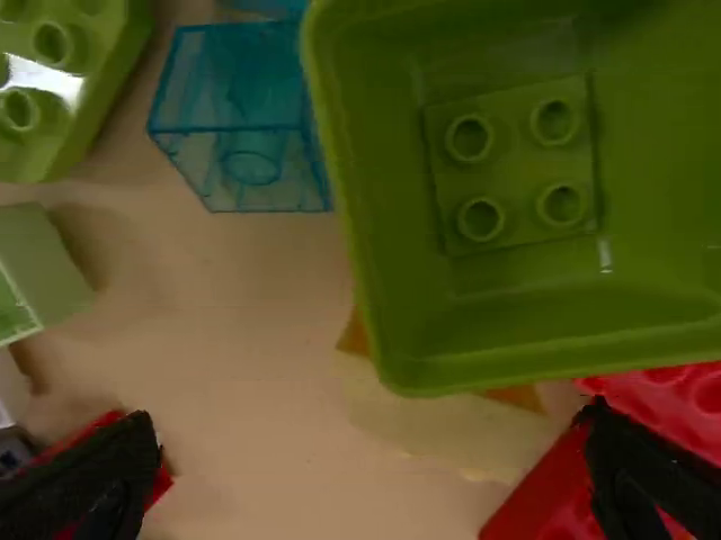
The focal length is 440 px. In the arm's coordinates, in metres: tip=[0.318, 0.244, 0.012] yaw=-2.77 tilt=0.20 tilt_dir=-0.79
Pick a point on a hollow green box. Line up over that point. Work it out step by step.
Hollow green box: pixel (665, 203)
Spot straight below the gripper: (381, 359)
Offset right in the picture ~ 0.054 m
Offset up in the picture ~ 0.050 m
Picture right, in the arm's axes = (cos(yaw), sin(yaw)) = (cos(-2.77), sin(-2.77)) = (-0.932, -0.363)
Picture up, in the arm's axes = (-sin(yaw), cos(yaw)) = (0.363, -0.932)
Move = offset right * picture right + offset up * picture up = 0.054 * (-0.932, -0.363) + 0.050 * (0.363, -0.932) = (-0.032, -0.066) m
Target = tip + move = (0.318, 0.244) + (-0.032, -0.066) = (0.286, 0.178) m
Distance to move = sqrt((-0.032)**2 + (-0.066)**2) = 0.073 m
Lined up before the move (within 0.02 m)? 0.073 >= 0.02, so no
